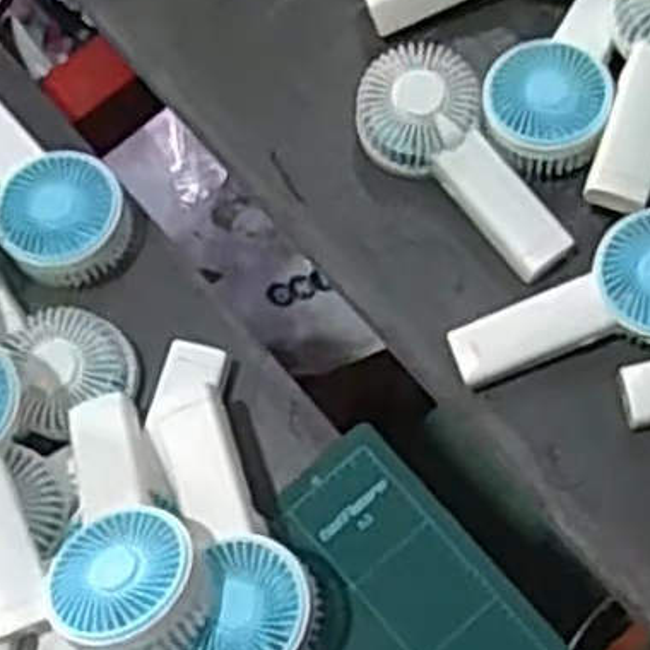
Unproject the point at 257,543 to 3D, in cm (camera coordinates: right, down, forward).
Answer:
(-3.0, 9.7, 50.9)

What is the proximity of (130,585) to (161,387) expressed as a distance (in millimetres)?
134

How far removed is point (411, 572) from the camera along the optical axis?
1.844 feet

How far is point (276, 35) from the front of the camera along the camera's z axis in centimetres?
65.2

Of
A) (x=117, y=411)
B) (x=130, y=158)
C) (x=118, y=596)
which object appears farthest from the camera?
(x=130, y=158)

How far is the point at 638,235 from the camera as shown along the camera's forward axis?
0.562 m

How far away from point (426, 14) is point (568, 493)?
0.881ft

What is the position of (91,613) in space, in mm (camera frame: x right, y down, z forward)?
(-95, 118, 471)

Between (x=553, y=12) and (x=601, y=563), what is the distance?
11.78 inches

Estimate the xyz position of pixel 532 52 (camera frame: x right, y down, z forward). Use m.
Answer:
(0.108, -0.141, 0.601)

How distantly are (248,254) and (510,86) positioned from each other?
66.8 cm

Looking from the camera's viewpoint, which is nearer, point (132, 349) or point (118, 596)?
point (118, 596)

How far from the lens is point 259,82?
645mm

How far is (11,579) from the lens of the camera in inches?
19.52

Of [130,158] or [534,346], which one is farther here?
[130,158]

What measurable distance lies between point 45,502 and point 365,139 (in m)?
0.247

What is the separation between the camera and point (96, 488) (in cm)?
52.0

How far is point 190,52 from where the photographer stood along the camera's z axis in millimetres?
646

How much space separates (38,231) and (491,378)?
0.792ft

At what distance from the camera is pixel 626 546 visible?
1.843ft

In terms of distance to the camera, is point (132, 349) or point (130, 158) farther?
point (130, 158)

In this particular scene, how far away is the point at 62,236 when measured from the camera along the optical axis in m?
0.597

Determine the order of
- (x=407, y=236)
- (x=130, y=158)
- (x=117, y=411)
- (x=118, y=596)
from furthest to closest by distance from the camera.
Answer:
(x=130, y=158), (x=407, y=236), (x=117, y=411), (x=118, y=596)
